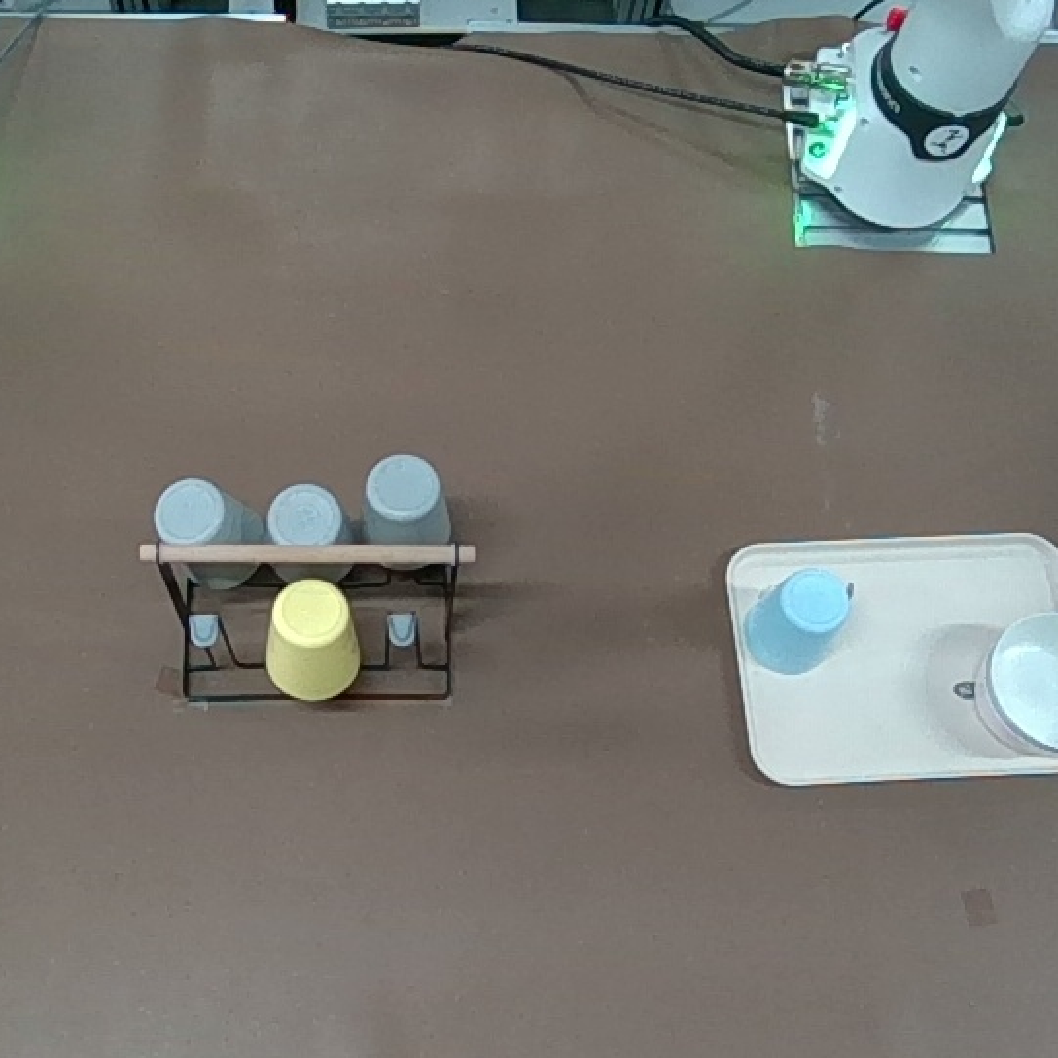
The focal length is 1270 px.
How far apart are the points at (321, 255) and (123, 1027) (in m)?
0.74
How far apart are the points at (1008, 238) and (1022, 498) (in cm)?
28.9
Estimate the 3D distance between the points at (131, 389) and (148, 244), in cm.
16.2
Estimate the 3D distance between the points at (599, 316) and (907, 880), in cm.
59.0
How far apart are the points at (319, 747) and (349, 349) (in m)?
0.40
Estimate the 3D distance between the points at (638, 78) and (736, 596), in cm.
58.3
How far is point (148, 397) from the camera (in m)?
1.21
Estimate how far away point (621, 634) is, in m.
1.12
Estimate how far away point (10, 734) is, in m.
1.10
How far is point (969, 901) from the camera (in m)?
1.05
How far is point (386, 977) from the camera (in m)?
1.03
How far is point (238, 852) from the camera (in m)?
1.06
